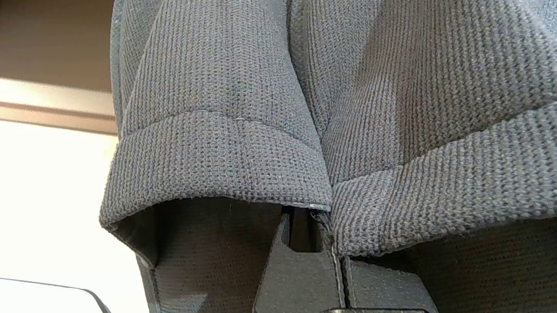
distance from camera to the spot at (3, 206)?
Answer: 72.7 cm.
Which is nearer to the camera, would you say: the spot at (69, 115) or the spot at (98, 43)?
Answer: The spot at (69, 115).
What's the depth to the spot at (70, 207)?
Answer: 74.3 cm.
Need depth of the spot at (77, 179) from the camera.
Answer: 78.2 cm.
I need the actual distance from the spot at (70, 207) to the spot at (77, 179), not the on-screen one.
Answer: 7.0 cm.
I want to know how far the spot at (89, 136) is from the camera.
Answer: 85.3 cm.
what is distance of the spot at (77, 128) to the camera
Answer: 85.6 cm.
